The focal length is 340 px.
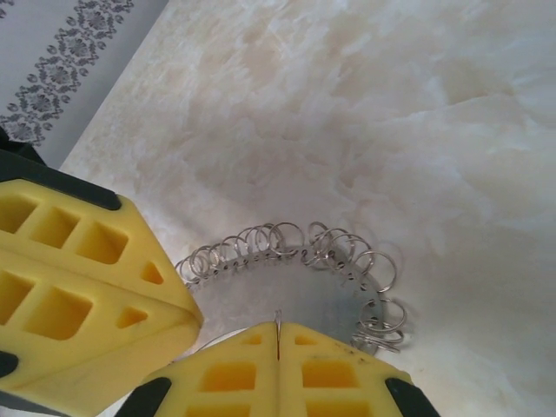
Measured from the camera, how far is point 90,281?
0.079 m

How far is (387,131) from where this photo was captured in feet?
0.714

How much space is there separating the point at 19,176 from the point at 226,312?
0.169m

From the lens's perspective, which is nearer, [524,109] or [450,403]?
[450,403]

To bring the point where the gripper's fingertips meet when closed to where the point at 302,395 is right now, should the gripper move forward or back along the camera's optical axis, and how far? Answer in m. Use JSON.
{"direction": "back", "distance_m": 0.034}

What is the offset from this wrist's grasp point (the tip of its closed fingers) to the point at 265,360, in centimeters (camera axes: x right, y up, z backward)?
(-0.3, 0.4, 2.2)

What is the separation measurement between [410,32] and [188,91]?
0.883 ft

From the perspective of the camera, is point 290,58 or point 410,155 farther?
point 290,58

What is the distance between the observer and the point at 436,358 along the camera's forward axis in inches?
5.95

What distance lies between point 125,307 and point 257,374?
3.5cm

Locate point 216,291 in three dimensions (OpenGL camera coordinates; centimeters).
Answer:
(-4.5, -5.8, -24.9)

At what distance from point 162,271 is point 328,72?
0.238m

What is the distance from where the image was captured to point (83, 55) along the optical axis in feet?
2.020

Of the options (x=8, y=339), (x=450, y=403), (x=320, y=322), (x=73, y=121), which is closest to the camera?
(x=8, y=339)

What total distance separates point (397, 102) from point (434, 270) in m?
0.115

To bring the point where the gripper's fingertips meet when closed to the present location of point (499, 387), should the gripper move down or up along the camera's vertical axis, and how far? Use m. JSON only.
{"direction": "down", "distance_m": 0.034}

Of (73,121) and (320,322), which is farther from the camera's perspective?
(73,121)

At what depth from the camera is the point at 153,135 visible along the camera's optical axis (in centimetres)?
42.4

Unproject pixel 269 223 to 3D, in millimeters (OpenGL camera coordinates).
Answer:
(-6, -8, -245)

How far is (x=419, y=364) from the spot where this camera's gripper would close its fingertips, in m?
0.094

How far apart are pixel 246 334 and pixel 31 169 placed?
0.073 m

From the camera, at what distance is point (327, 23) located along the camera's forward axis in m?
0.304

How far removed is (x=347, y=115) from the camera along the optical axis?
24.4cm

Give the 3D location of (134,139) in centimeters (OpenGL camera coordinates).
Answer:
(-19.3, 9.7, -45.6)

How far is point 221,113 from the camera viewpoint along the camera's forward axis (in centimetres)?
34.8

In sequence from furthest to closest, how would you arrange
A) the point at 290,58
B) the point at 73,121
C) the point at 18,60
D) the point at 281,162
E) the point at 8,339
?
the point at 73,121, the point at 18,60, the point at 290,58, the point at 281,162, the point at 8,339

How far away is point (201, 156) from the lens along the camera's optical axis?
33.7 centimetres
